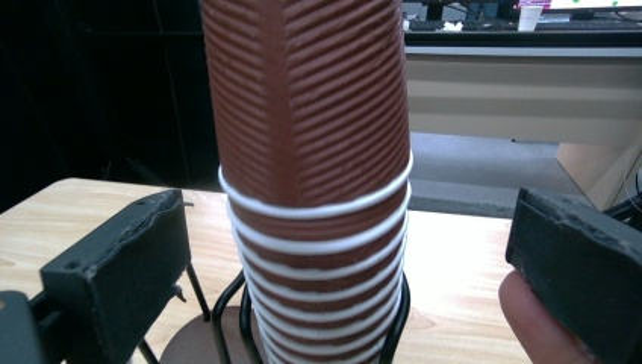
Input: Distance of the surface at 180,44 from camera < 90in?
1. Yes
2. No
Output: 1
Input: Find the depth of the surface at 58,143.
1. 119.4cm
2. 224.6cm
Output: 1
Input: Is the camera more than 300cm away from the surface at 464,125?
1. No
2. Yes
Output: 1
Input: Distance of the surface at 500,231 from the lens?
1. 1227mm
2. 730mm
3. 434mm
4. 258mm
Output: 3
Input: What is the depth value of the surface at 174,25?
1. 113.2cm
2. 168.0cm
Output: 1
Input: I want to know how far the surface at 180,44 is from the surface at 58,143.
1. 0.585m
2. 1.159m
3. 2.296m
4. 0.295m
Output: 1
